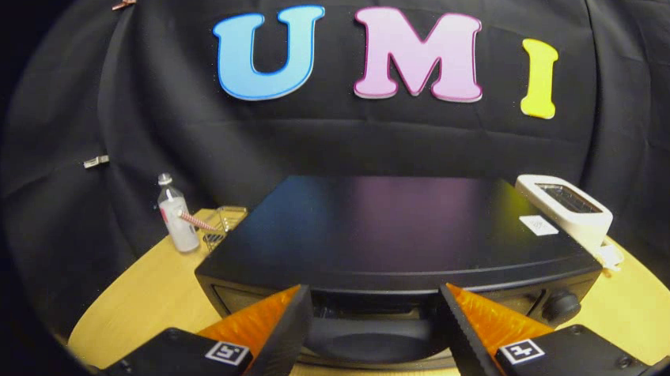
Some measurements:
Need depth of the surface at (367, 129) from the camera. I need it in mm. approx. 669 millimetres
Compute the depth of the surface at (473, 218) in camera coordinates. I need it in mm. approx. 216 millimetres
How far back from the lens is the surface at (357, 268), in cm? approx. 16.9 centimetres
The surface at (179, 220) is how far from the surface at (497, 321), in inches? approx. 20.8 inches
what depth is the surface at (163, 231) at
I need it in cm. approx. 75.7 centimetres
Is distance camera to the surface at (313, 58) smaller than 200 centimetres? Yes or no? yes
